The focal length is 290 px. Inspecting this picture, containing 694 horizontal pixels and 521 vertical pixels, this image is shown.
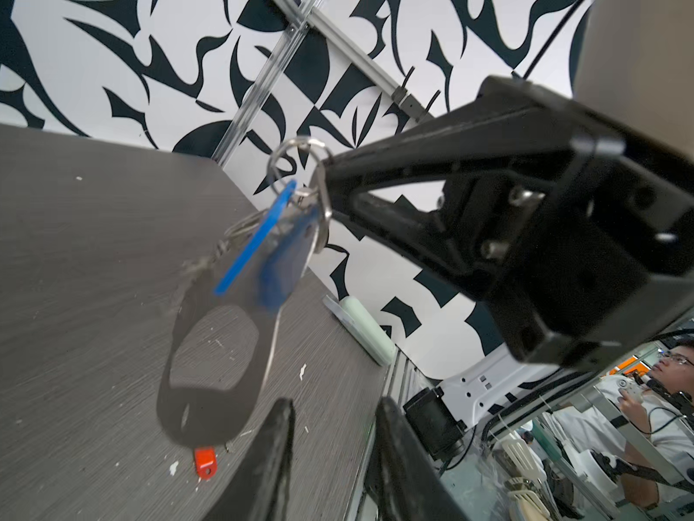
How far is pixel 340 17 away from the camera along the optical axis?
711mm

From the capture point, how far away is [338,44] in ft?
2.322

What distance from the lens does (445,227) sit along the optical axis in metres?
0.127

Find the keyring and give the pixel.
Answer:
(211, 419)

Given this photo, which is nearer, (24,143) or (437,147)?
(437,147)

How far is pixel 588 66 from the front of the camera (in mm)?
106

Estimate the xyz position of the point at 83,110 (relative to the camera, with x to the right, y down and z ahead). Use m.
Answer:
(-0.482, -0.256, 0.497)

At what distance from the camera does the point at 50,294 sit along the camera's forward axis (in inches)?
11.89

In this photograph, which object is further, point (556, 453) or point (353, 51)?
point (556, 453)

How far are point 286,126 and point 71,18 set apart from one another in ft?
1.524

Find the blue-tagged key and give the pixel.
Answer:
(254, 241)

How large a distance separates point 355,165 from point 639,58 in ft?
0.291

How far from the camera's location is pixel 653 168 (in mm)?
85

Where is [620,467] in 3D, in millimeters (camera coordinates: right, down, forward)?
(910, 647, 1046)

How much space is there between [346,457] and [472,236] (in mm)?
436

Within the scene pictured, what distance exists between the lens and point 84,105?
19.34 inches

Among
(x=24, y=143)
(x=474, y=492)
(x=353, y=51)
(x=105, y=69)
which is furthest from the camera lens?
(x=353, y=51)

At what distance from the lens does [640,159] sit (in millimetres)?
88

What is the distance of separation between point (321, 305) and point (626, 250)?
24.62 inches
